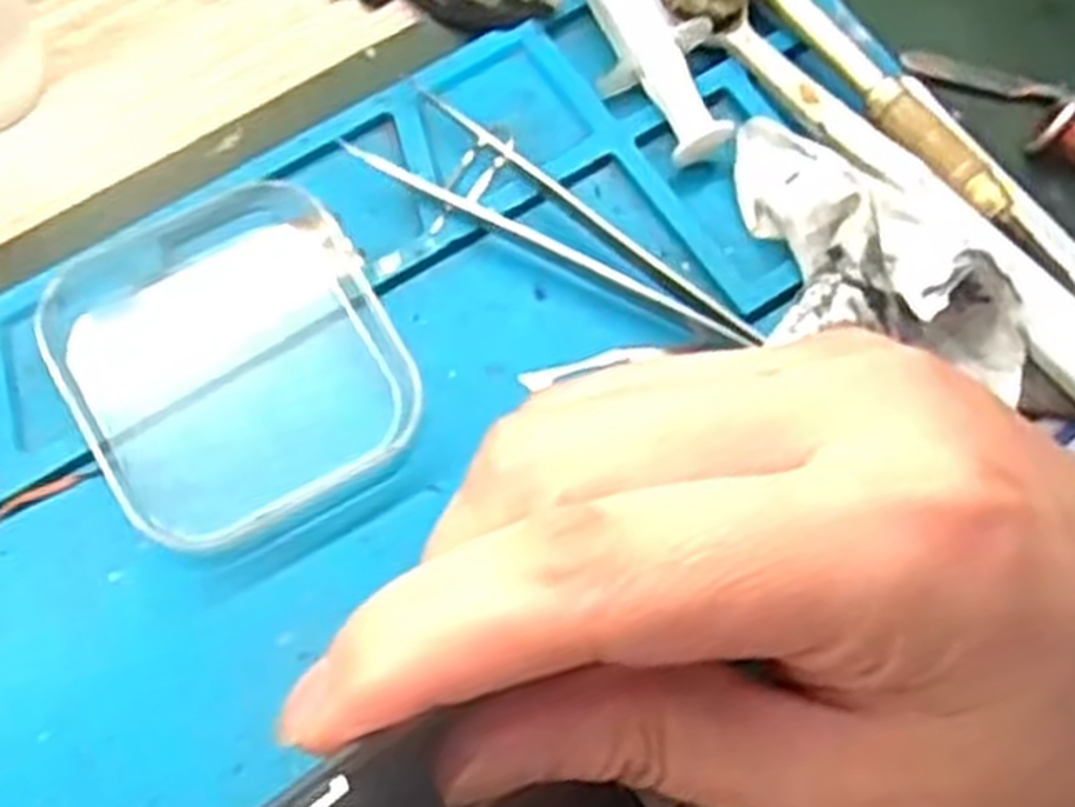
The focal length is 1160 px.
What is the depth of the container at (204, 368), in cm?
23.6
